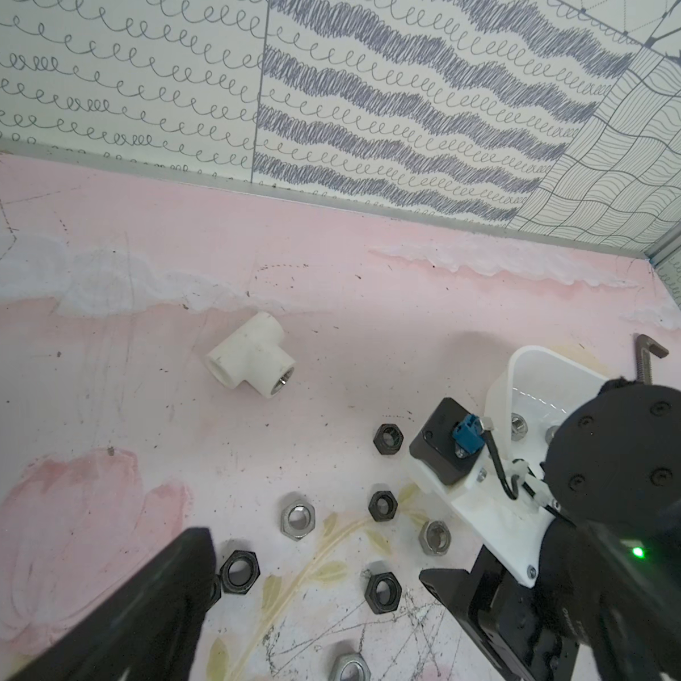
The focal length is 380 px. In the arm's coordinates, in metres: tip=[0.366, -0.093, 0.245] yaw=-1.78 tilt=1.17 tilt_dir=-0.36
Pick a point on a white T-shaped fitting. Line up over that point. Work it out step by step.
White T-shaped fitting: pixel (247, 356)
Spot straight below the gripper: (286, 617)
Error right in the image: about -0.063 m
Error up in the image: about 0.161 m
Image right, in the arm's axes = (cos(yaw), sin(yaw)) = (cos(-1.78), sin(-1.78)) = (-0.208, -0.978)
Image up, in the arm's axes = (-sin(yaw), cos(yaw)) = (0.978, -0.208)
Move = error right * image right + error up * image up = -0.063 * (-0.208, -0.978) + 0.161 * (0.978, -0.208) = (0.171, 0.028) m
Goal = tip + move = (0.366, -0.093) + (0.171, 0.028) = (0.537, -0.065) m
Length of the move = sqrt(0.171^2 + 0.028^2) = 0.173 m
Lined up to begin with (within 0.02 m)? 0.173 >= 0.02, so no
